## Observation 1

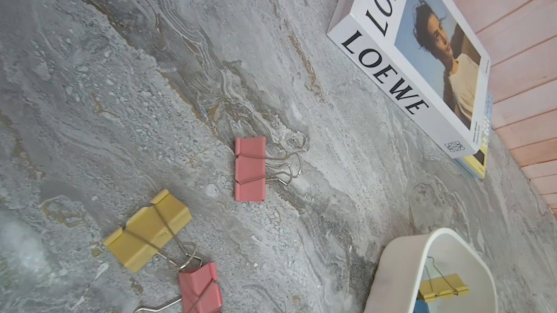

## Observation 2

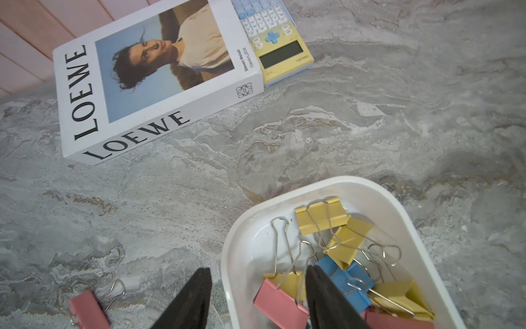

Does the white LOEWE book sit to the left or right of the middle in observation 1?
right
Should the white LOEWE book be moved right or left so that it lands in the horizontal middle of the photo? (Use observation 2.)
right
